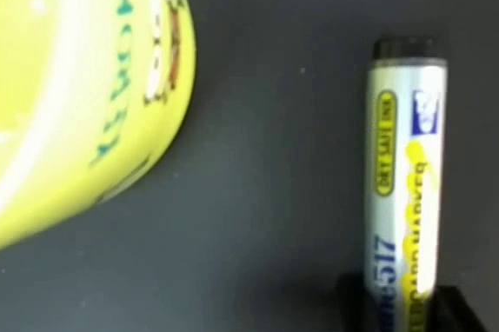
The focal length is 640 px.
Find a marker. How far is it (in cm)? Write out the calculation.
Pixel: (406, 94)
Edge pixels: (365, 217), (438, 221)
Size in the image = √((438 − 365)² + (221 − 217)²) = 73 px
True size ≈ 1.8 cm
Depth = focal length × true size / size in the image = 640 × 1.8 / 73 = 15.8 cm
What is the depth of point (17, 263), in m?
0.18
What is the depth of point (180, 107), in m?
0.15
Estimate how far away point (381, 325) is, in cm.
16.0
